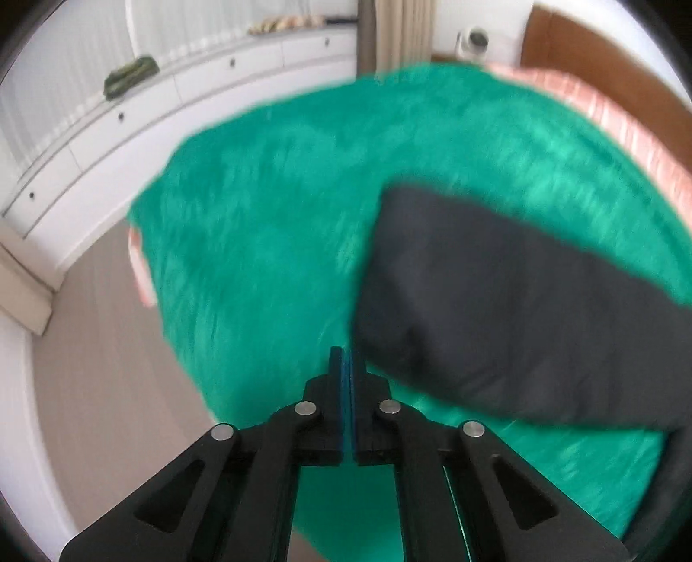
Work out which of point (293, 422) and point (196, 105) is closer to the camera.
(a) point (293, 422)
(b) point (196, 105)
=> a
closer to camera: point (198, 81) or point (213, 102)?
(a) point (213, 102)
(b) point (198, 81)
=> b
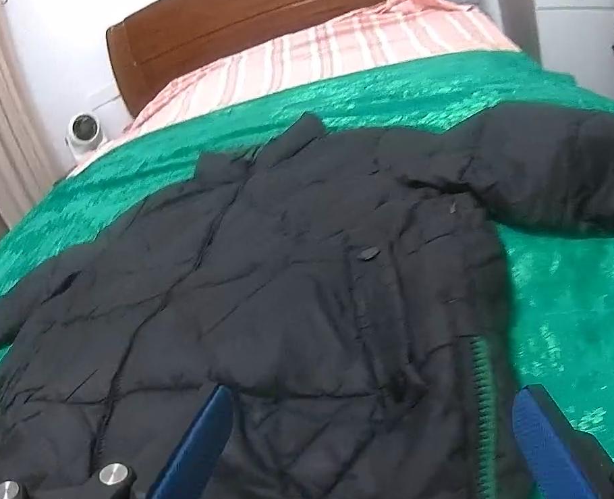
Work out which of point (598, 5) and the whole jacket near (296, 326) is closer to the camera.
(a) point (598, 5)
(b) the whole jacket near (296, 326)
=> b
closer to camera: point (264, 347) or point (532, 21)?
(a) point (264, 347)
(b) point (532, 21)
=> a
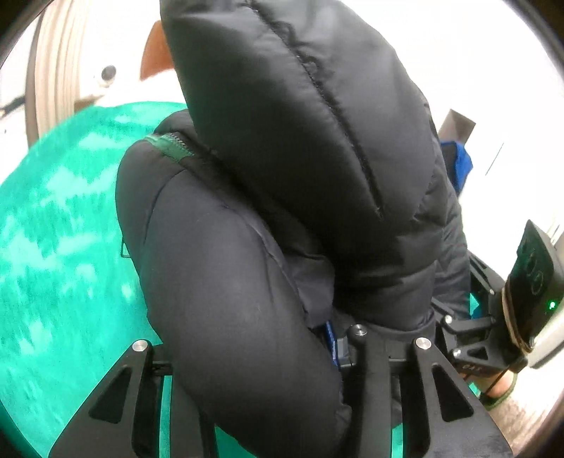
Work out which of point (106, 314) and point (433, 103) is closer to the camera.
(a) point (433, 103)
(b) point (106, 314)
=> b
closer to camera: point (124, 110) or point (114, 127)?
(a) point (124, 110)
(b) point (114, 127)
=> b
